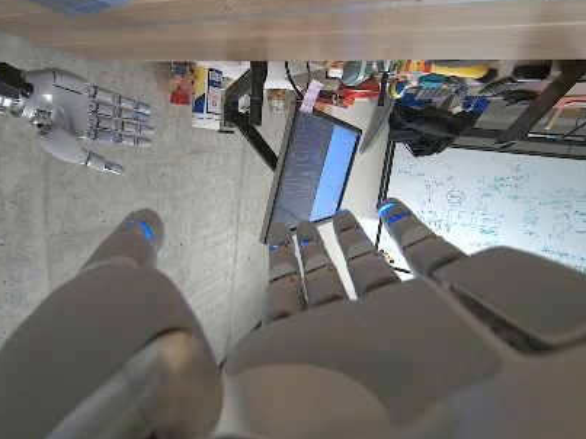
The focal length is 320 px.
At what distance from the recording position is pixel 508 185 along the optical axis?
78.02 inches

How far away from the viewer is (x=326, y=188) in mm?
1203

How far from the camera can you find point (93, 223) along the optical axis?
103.2 centimetres

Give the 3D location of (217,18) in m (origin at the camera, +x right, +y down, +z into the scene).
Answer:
(-0.127, -0.307, 0.525)

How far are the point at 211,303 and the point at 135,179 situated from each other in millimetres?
908

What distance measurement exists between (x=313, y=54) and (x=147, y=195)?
0.863 meters

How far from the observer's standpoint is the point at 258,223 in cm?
229.0

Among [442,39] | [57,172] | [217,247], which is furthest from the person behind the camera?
[217,247]

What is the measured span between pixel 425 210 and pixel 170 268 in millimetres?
1589

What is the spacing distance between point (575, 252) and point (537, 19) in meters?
1.952

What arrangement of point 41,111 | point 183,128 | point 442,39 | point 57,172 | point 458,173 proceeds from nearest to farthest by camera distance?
1. point 41,111
2. point 442,39
3. point 57,172
4. point 183,128
5. point 458,173

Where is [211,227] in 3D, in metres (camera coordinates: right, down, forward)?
(-0.449, 0.040, 1.720)

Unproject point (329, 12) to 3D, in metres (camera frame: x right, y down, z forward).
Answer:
(0.051, -0.277, 0.477)

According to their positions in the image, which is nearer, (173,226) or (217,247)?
(173,226)

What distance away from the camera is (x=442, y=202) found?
2108mm

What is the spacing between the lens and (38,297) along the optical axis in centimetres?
89.4

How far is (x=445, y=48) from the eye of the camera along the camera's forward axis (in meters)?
0.594

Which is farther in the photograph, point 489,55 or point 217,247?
point 217,247

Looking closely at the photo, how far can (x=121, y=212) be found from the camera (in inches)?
44.63

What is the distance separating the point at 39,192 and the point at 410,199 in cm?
197.5

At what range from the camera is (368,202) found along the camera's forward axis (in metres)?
2.486

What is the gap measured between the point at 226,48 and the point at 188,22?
0.155m

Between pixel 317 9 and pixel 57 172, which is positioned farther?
pixel 57 172
